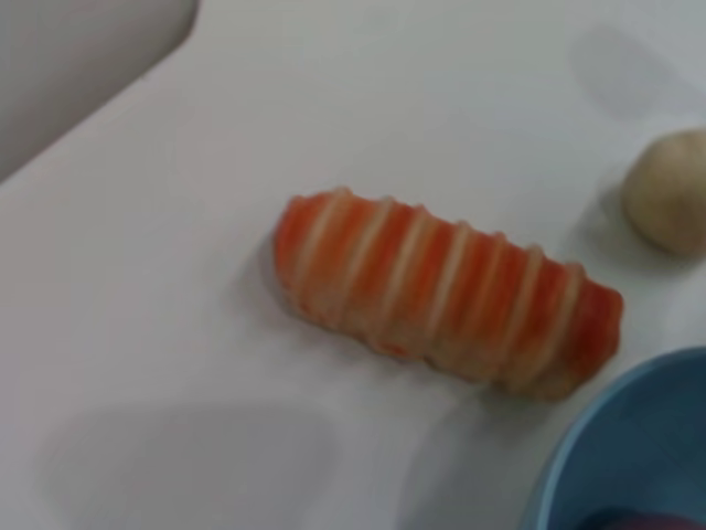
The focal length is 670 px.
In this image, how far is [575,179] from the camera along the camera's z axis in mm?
338

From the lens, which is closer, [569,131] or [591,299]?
[591,299]

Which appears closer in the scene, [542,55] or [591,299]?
[591,299]

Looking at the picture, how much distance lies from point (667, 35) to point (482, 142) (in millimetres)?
151

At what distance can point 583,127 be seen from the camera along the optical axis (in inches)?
14.06

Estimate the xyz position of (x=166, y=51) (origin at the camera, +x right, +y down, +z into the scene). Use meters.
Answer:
(-0.106, -0.127, 0.398)

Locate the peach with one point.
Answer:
[651, 519]

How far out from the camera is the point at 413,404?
26.9 cm

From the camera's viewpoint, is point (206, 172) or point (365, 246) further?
point (206, 172)

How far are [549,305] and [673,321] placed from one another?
0.083m

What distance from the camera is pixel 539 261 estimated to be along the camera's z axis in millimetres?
261

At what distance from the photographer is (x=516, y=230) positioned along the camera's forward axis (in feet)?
1.043

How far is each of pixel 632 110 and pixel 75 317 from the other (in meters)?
0.299

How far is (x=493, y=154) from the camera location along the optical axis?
34.4 centimetres

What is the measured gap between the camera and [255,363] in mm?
274

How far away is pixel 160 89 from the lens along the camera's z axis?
35.6 centimetres

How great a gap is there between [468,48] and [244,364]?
22.9 cm

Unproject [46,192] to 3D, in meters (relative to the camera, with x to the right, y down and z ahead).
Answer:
(-0.139, -0.035, 0.315)
